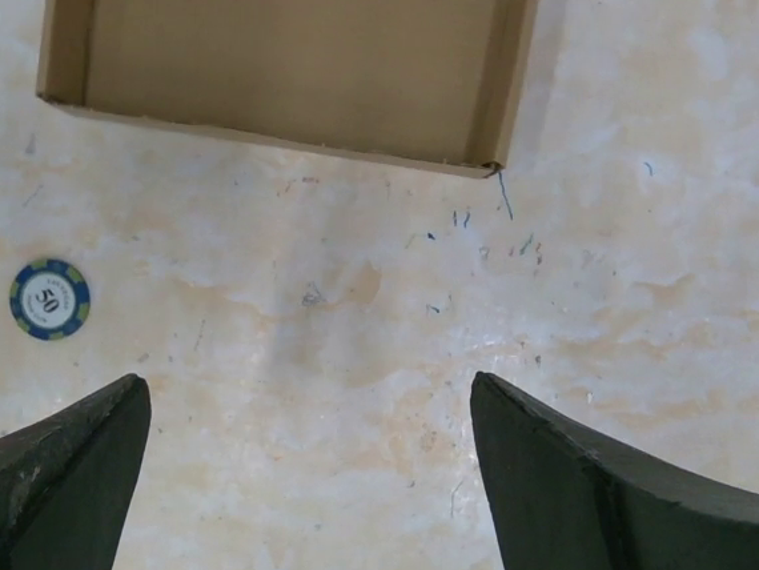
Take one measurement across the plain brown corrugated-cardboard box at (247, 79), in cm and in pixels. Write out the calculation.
True size ≈ 20.2 cm
Opposite edges: (37, 79), (522, 79)
Size in the image = 522 − 37 = 485 px
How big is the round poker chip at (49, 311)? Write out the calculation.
True size ≈ 4.0 cm
Opposite edges: (49, 259), (49, 340)
Size in the image = 340 − 259 = 81 px
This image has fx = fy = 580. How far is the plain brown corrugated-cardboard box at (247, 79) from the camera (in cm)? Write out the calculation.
Distance = focal length × true size / size in the image = 580 × 20.2 / 485 = 24.2 cm
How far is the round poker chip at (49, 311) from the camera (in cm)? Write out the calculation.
Distance = focal length × true size / size in the image = 580 × 4.0 / 81 = 28.6 cm
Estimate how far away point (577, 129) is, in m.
0.262
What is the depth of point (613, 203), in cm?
26.3
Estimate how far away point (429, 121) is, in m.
0.265
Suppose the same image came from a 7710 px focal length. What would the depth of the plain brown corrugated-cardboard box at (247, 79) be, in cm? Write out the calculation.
Distance = focal length × true size / size in the image = 7710 × 20.2 / 485 = 321.1 cm
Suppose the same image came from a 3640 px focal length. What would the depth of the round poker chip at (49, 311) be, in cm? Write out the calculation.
Distance = focal length × true size / size in the image = 3640 × 4.0 / 81 = 179.8 cm
